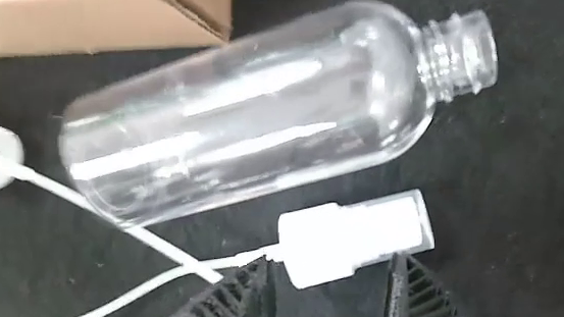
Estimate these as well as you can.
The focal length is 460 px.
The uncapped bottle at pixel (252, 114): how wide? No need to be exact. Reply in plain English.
Approximately 41 mm.
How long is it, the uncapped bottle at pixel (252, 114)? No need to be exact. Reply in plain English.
I'd put the uncapped bottle at pixel (252, 114) at 113 mm.
